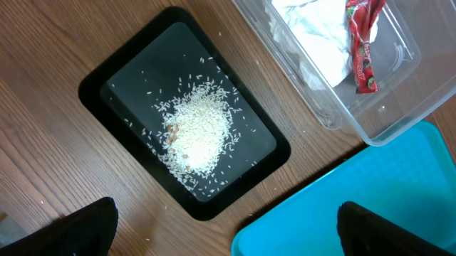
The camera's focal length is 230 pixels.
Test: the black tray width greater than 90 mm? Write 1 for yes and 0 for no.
1
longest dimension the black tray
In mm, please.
It measures roughly 295 mm.
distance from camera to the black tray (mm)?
It's about 343 mm away.
